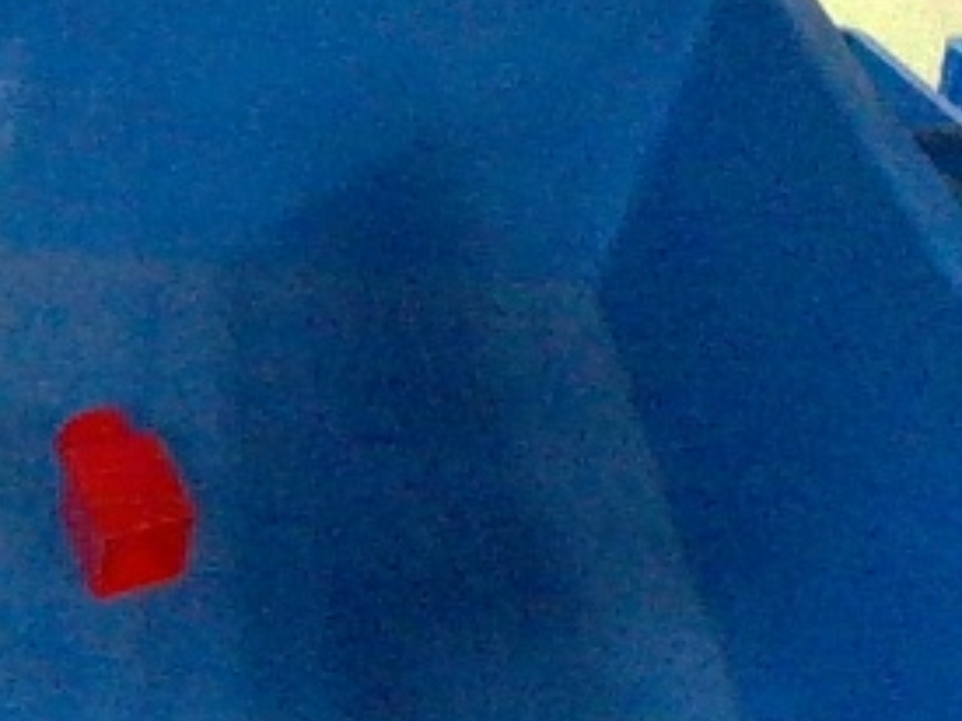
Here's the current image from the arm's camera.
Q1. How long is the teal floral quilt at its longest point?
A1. The camera can't see the teal floral quilt from here.

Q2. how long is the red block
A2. 6.3 centimeters

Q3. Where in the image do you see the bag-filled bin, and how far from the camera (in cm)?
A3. I can't see the bag-filled bin here.

